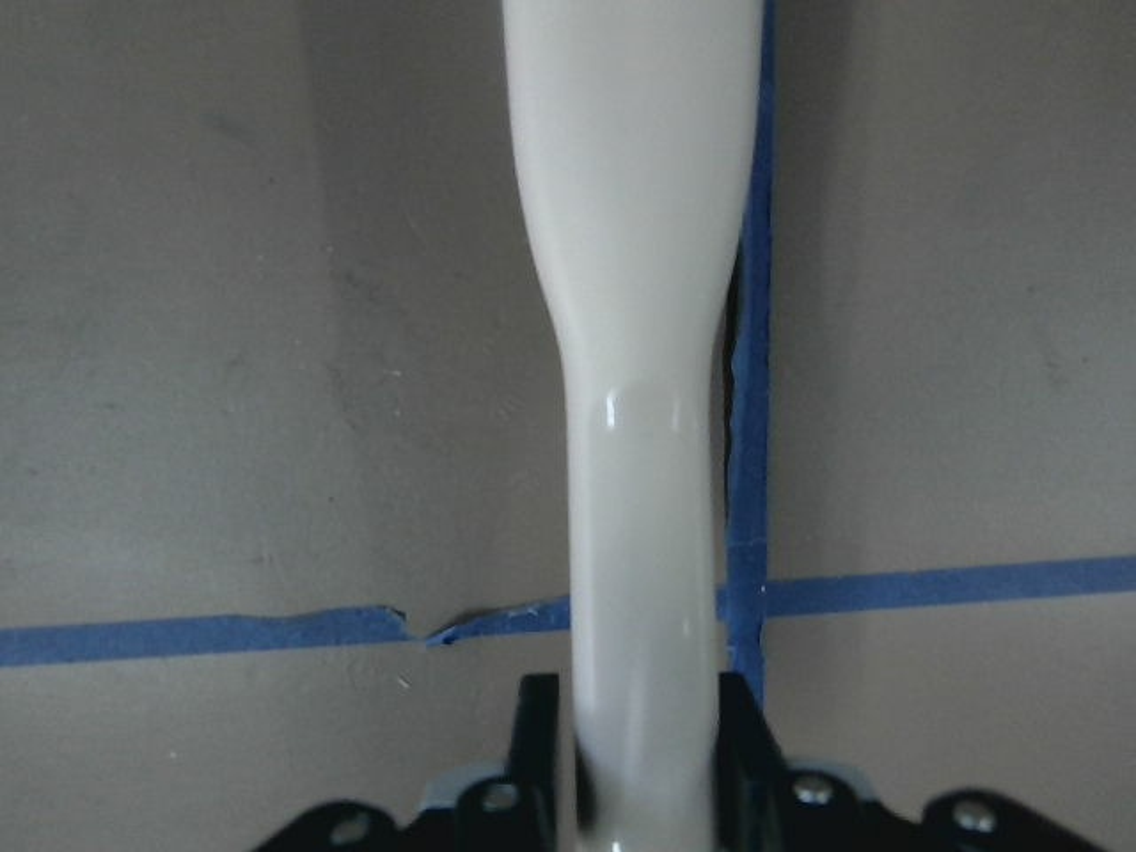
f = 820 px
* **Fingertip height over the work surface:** 4.2 centimeters
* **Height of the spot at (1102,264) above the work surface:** 0.0 centimeters
